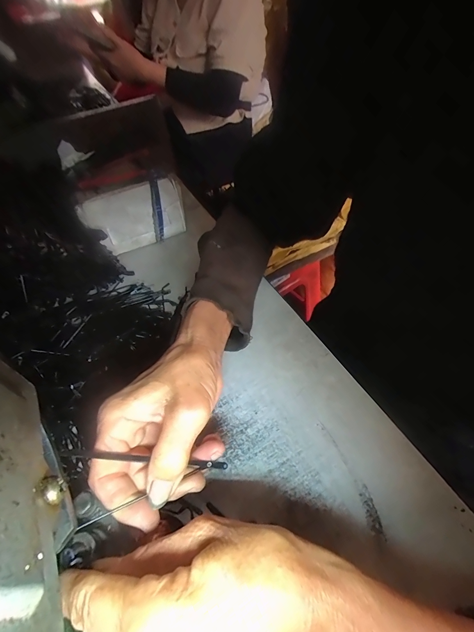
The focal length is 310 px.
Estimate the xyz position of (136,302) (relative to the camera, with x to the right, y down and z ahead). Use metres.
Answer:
(-0.114, -0.015, 0.357)

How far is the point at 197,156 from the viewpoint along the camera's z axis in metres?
0.826

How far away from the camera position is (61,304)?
1.203ft

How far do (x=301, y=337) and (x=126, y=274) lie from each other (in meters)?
0.226

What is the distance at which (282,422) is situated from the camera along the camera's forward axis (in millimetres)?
268

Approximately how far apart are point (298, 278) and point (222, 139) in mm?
459

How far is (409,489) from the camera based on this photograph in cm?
22.9

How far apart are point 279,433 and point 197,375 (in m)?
0.102

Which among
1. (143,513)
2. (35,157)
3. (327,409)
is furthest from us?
(35,157)

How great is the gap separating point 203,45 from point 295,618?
1.040m

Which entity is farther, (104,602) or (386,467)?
(386,467)

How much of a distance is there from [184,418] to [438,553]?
18.9 cm

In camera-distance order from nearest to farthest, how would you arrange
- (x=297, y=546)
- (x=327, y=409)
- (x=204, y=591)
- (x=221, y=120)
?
(x=204, y=591)
(x=297, y=546)
(x=327, y=409)
(x=221, y=120)

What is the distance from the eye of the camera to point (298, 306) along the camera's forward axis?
1.235m

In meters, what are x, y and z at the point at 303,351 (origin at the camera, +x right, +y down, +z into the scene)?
(0.065, 0.035, 0.311)

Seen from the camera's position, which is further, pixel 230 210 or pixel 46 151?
pixel 46 151

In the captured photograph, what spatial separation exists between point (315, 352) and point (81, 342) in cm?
23.0

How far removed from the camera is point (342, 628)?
12.9 cm

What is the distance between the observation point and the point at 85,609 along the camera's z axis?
0.413 ft

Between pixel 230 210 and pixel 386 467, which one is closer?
pixel 386 467

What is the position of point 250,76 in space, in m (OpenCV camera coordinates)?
(0.037, -0.651, 0.855)

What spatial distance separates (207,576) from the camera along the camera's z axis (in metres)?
0.127

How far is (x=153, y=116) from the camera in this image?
481 mm
